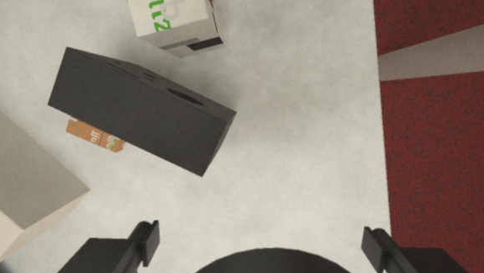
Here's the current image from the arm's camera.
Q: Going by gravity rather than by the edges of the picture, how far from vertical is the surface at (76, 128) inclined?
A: 90°
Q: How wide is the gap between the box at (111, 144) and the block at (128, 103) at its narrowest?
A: 3.1cm
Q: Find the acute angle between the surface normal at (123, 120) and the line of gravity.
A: 0°
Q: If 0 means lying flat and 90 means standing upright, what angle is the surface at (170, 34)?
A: 90°
